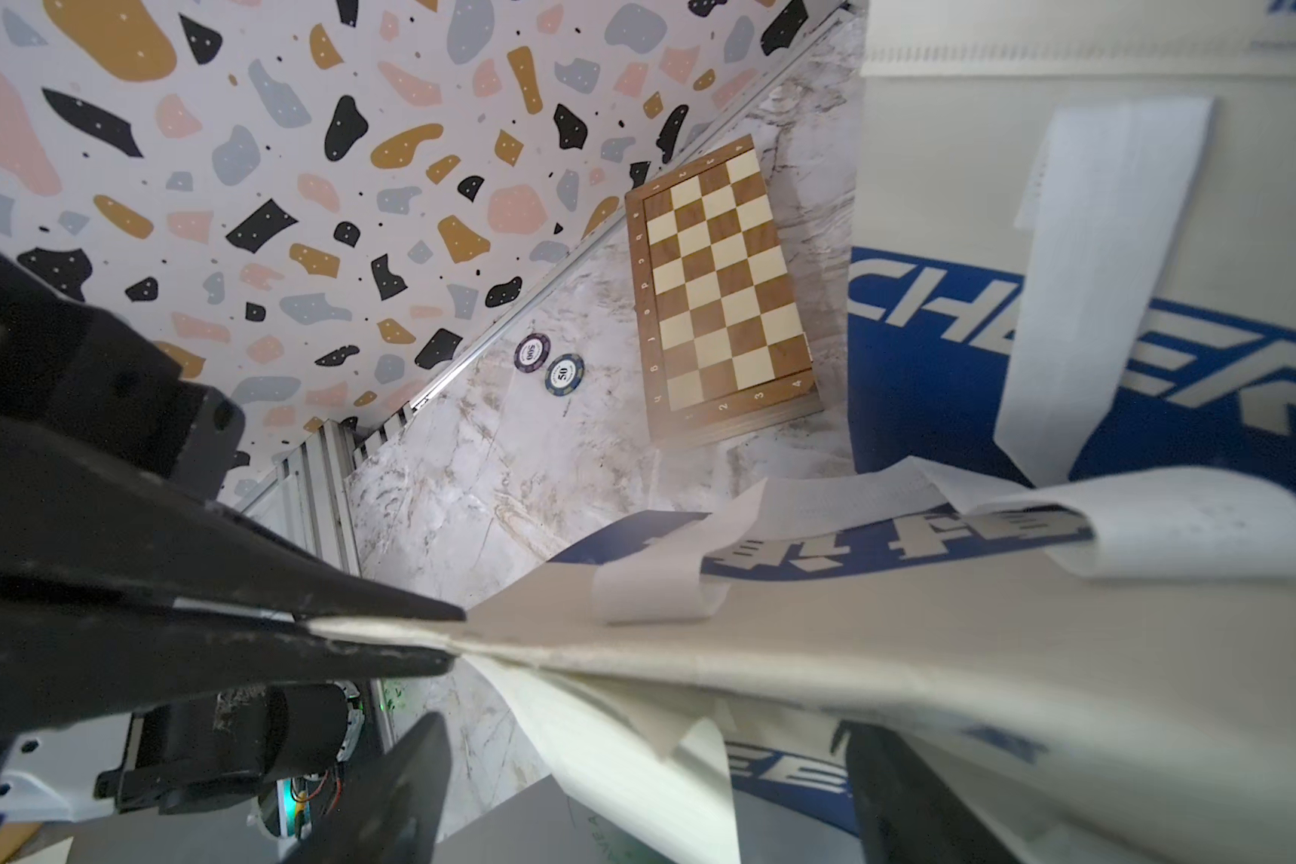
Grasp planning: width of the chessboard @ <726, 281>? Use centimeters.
Just about 11.9 centimeters.
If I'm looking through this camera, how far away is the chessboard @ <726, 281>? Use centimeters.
Around 38.4 centimeters.
